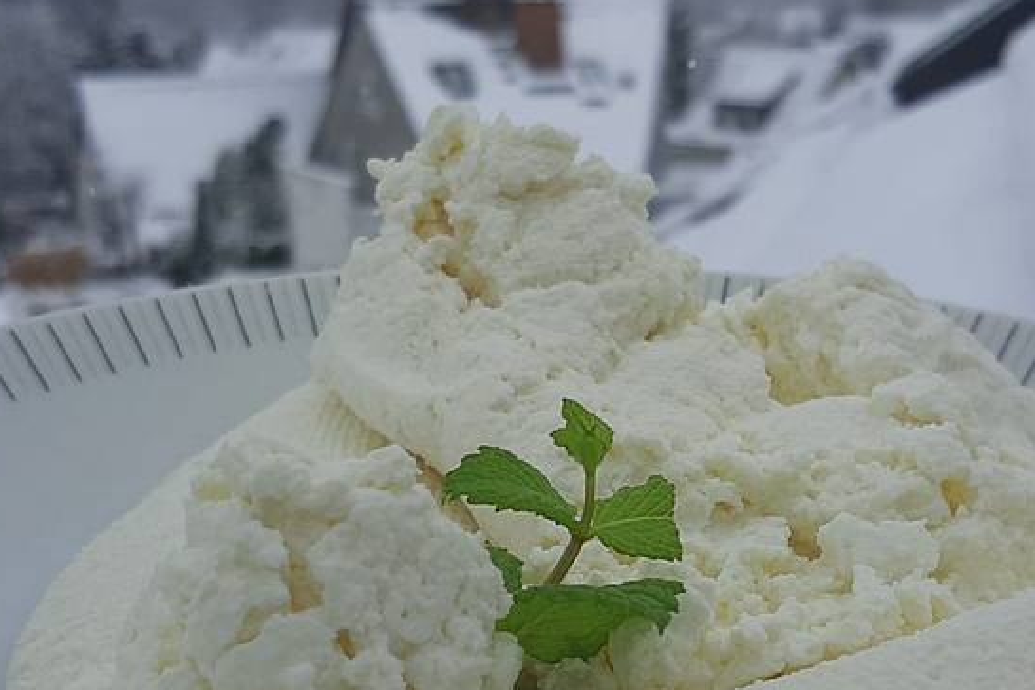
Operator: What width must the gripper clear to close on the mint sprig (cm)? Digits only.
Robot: 2.8
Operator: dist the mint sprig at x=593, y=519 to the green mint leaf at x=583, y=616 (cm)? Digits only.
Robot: 2.0
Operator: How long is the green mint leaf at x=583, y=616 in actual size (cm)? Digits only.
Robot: 2.1
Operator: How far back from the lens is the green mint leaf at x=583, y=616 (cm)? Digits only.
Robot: 27.7
